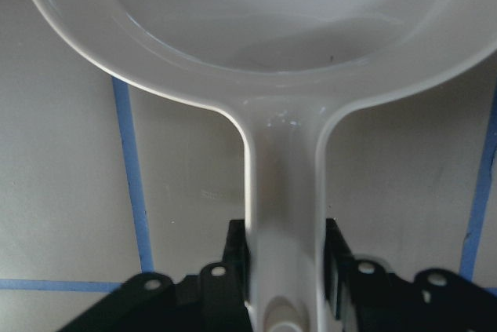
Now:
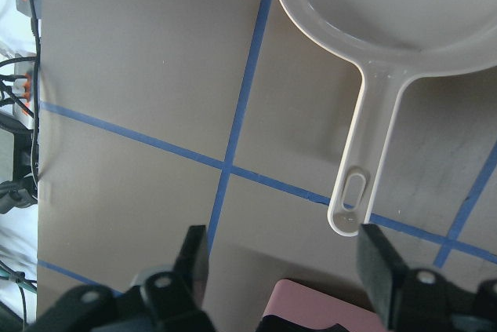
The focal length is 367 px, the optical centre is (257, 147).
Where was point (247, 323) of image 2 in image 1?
out of view
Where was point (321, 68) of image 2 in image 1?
[224, 131]
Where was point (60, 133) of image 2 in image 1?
out of view
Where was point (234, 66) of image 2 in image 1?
[109, 161]
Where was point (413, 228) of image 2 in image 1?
hidden
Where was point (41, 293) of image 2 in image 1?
out of view
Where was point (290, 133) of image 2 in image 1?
[215, 224]
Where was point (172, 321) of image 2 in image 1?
on the gripper
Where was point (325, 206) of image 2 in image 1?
hidden
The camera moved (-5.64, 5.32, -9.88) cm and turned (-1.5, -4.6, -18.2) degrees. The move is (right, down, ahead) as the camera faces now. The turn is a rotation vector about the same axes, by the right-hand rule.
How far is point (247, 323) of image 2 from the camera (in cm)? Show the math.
Match in image 1: out of view, so can't triangulate
Estimated depth: about 45.7 cm
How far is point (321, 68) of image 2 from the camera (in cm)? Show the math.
Match in image 1: (224, 131)
Lens distortion: small
With the camera's turn undone = (224, 131) rotated by (1.5, 4.6, 18.2) degrees = (261, 117)
Shift in x = 261 - 321 = -60 px
Pixels from centre = 261 - 257 = 4 px
Depth = (focal length * move right - pixels from centre * move ahead) / shift = (367 * (-5.64) - 4 * (-9.88)) / (-60) = (-2069.88 - (-39.52)) / (-60) = -2030.36 / (-60) = 33.8 cm
